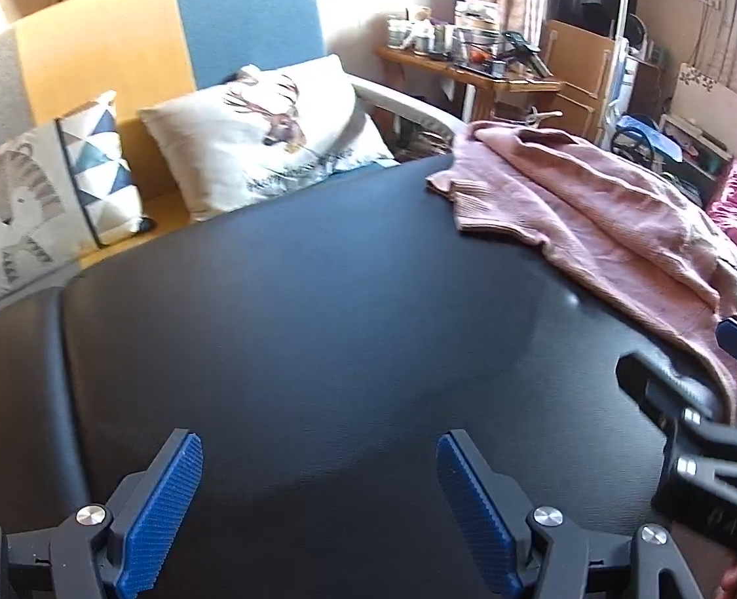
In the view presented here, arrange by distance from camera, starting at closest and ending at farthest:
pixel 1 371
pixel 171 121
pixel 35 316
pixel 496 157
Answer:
pixel 1 371 < pixel 35 316 < pixel 496 157 < pixel 171 121

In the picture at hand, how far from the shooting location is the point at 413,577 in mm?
191

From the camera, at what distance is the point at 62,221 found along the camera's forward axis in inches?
23.84

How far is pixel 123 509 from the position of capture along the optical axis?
0.211ft

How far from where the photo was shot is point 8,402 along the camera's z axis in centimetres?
23.9

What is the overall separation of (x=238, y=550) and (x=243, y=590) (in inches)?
1.04

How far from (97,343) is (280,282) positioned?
7.02 inches

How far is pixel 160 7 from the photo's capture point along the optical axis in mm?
674

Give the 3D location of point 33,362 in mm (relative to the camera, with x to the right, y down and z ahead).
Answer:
(-306, 55, 271)

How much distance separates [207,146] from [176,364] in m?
0.611

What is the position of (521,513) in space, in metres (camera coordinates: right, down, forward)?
(0.034, 0.045, 0.073)

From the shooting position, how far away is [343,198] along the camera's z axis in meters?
0.452

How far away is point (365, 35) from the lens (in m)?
1.274

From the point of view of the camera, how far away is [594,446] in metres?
0.248

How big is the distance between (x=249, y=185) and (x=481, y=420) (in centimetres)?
71.3

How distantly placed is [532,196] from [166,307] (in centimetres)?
43.7

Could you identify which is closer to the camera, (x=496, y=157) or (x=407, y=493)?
(x=407, y=493)

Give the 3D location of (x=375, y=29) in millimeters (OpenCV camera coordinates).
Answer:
(57, -1021, 1271)

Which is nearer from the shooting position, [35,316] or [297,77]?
[35,316]

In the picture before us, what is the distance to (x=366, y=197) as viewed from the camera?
0.453 m

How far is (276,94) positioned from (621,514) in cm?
94.8

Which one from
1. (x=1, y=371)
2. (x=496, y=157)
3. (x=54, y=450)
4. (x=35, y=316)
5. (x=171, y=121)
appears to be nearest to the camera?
(x=54, y=450)
